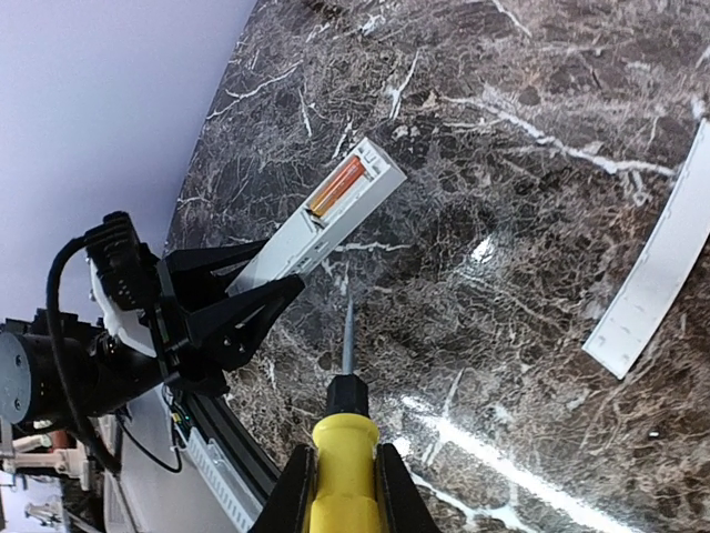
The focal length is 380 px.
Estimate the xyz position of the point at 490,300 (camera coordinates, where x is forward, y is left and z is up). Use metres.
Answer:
(0.223, -0.090, -0.020)

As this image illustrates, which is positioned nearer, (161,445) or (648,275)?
(648,275)

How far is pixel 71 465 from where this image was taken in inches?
38.08

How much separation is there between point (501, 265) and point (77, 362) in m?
0.275

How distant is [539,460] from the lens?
180 millimetres

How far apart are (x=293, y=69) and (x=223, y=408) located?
0.433 meters

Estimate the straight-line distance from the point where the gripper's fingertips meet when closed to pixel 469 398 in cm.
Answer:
15.2

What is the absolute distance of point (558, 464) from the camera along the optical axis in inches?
6.74

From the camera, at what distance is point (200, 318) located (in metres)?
0.218

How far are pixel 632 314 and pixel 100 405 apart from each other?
349 millimetres

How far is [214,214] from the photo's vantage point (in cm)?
52.0

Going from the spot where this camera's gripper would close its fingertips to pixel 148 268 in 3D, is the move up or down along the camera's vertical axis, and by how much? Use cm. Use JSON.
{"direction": "up", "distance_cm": 5.2}

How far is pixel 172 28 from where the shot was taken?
0.582 metres

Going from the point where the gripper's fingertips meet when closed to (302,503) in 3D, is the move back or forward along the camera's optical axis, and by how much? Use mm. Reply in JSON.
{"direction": "back", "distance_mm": 28}

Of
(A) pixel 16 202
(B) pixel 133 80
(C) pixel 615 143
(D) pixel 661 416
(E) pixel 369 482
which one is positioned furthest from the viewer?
(B) pixel 133 80

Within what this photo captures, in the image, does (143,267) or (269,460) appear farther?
(269,460)

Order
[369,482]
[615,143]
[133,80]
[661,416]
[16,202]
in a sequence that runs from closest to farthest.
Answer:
[369,482] < [661,416] < [615,143] < [16,202] < [133,80]

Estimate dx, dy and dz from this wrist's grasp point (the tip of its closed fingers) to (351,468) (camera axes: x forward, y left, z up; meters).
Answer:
(-0.013, -0.001, 0.005)

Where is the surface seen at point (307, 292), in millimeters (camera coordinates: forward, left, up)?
(345, 33, -23)

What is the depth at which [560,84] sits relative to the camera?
0.670ft

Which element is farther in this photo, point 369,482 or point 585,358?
point 585,358

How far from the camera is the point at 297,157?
0.395 meters

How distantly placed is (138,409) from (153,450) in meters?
0.123

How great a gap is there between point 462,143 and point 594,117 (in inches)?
3.82

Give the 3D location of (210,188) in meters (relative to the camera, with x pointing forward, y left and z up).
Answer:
(0.551, 0.206, 0.122)

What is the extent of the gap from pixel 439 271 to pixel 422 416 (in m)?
0.100

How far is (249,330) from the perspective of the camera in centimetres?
25.3
